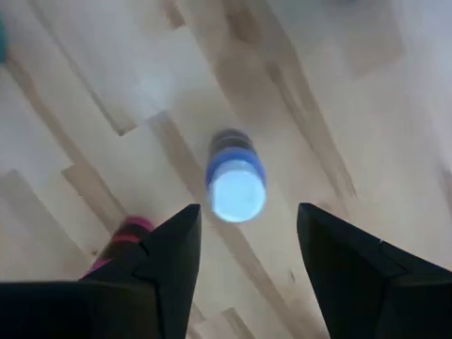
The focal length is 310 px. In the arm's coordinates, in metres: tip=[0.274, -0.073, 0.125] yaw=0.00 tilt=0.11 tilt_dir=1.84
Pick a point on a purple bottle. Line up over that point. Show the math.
Purple bottle: pixel (235, 179)
Going straight down, the gripper lands at: (251, 186)
Offset right in the picture ≈ -0.008 m
Offset up in the picture ≈ 0.003 m
Picture right, in the arm's axes = (cos(yaw), sin(yaw)) = (cos(0.00), sin(0.00)) = (1.000, 0.000)
Picture up, in the arm's axes = (-sin(yaw), cos(yaw)) = (0.000, 1.000)
Move = offset right × picture right + offset up × picture up = -0.008 × (1.000, 0.000) + 0.003 × (0.000, 1.000) = (-0.008, 0.003) m
New position = tip + move = (0.274, -0.073) + (-0.008, 0.003) = (0.266, -0.070) m
Distance to move = √((-0.008)² + 0.003²) = 0.009 m
Lined up before the move (within 0.02 m)? 0.009 < 0.02, so yes
